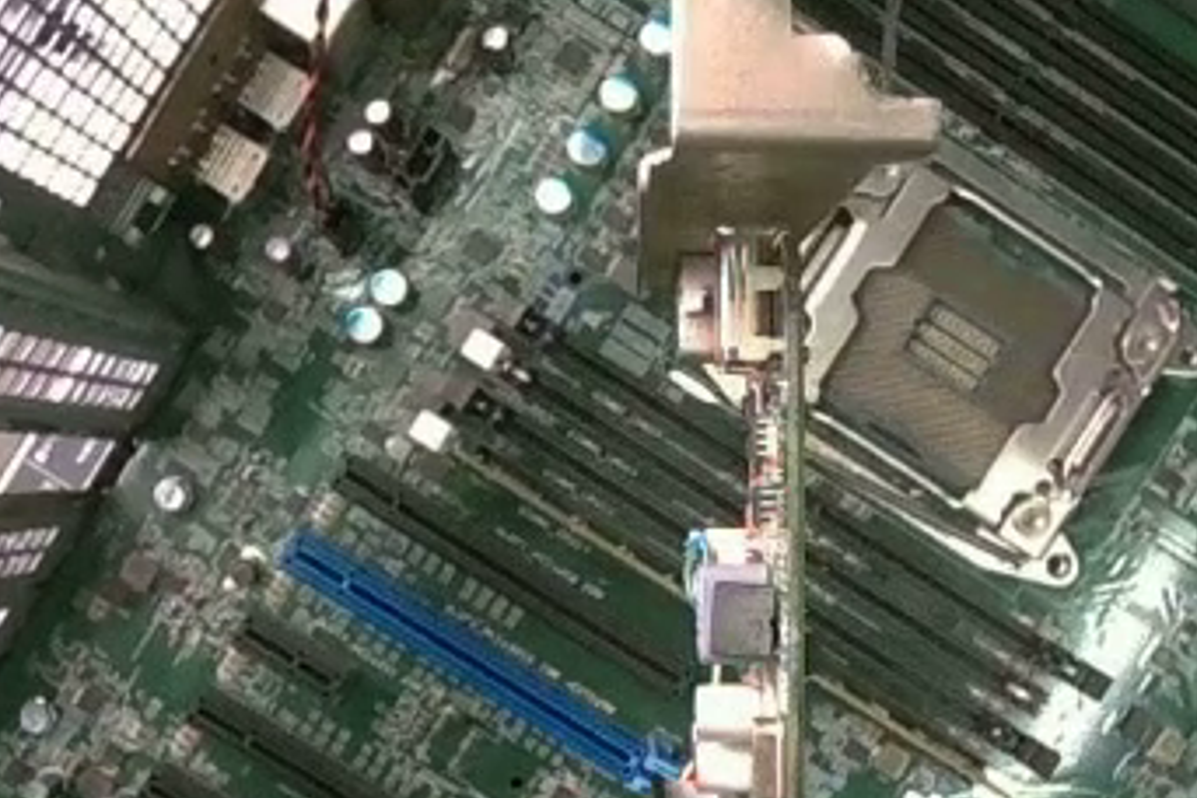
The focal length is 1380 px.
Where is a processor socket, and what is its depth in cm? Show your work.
Pixel: (988, 348)
Edge pixels: (896, 487), (1056, 232)
Size in the image = √((1056 − 896)² + (487 − 232)²) = 301 px
Real size ≈ 6.7 cm
Depth = focal length × real size ÷ size in the image = 1380 × 6.7 ÷ 301 = 30.7 cm
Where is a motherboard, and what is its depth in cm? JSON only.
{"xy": [344, 705], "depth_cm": 30.8}
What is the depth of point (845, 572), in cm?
30.7
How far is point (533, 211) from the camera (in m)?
0.304
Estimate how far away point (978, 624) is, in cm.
30.8
